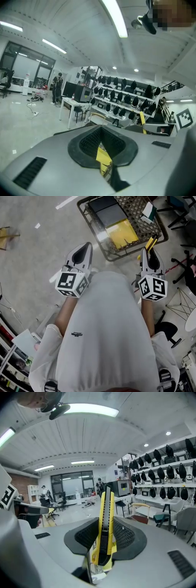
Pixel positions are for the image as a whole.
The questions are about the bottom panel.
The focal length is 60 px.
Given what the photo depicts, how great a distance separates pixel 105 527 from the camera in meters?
0.097

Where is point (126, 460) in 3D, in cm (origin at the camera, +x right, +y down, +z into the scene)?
(301.9, -320.5, 545.3)

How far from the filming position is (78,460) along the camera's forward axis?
10.762ft

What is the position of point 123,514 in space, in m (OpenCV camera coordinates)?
(0.821, 0.823, 1.696)

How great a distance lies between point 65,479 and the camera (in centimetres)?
426.3

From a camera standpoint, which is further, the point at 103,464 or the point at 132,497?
the point at 103,464

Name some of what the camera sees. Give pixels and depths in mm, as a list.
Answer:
- utility knife (106, 520): 102 mm

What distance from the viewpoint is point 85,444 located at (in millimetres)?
1944

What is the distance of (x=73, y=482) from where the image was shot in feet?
14.488

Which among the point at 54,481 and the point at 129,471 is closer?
the point at 129,471

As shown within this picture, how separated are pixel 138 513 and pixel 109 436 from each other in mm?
2935

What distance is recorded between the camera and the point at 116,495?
161.4cm

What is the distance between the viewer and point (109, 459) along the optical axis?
3492mm

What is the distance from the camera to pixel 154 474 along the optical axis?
99.7cm

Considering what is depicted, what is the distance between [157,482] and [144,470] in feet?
1.505

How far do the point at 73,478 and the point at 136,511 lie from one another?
458.2 cm

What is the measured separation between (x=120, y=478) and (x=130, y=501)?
3.951 metres

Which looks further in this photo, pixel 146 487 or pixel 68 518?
pixel 68 518
